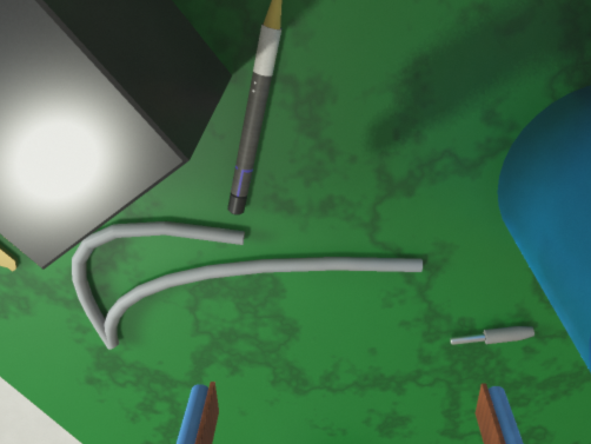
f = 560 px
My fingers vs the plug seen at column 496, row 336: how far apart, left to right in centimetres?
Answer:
right 8.0
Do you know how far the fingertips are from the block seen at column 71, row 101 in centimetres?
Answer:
10.9
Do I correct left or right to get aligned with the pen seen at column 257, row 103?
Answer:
left
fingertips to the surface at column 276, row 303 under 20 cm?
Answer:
Yes.
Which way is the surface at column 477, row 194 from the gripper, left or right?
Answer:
right
